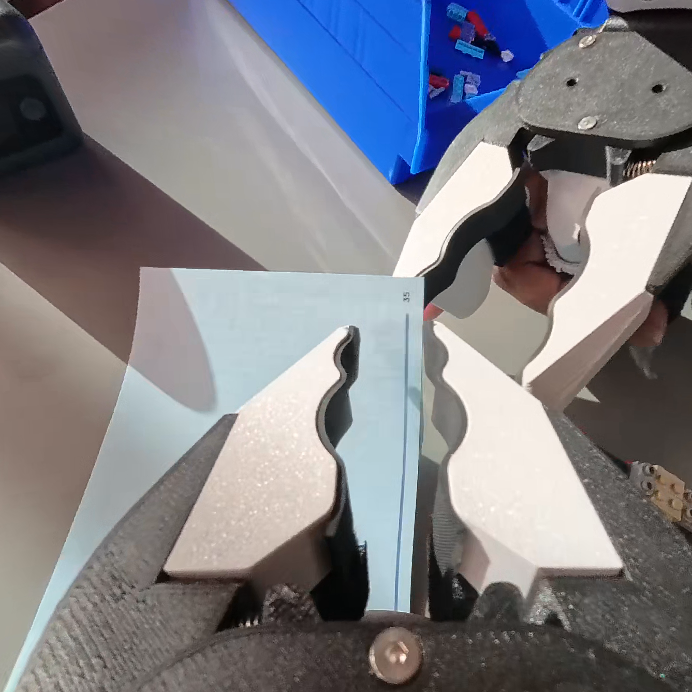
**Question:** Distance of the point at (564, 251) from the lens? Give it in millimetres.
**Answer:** 177 mm

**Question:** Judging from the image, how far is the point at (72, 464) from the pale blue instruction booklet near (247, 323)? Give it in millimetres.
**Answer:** 86 mm

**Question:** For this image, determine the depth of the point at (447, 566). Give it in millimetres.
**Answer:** 161 mm

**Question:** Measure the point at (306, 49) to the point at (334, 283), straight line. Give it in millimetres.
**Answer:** 188 mm

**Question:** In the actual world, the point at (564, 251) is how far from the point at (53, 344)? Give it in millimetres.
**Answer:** 224 mm

